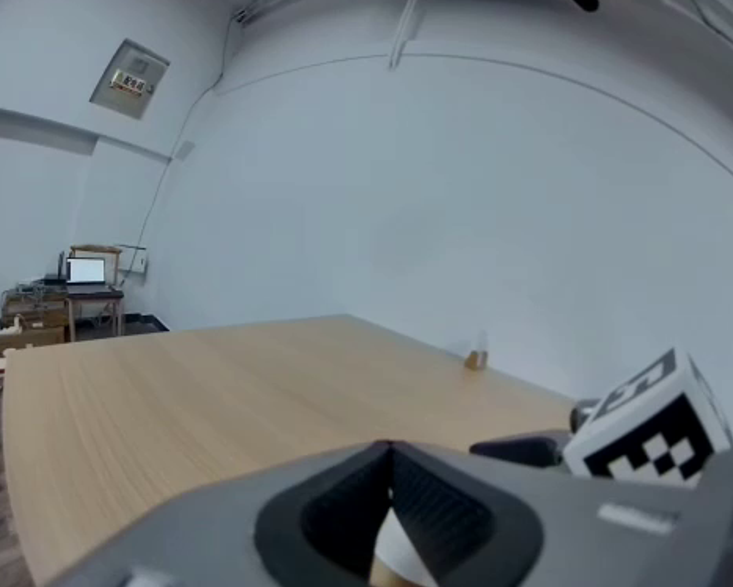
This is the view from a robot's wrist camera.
> Depth-wise, how much farther is the surface at (380, 286) than the surface at (460, 331)?
12.2 cm.
> How far from the surface at (380, 286) is the surface at (576, 320)?
73.5 cm.
> Say whether the surface at (300, 281) sits closer to the lens than the surface at (576, 320) does. Return a boolean.
False
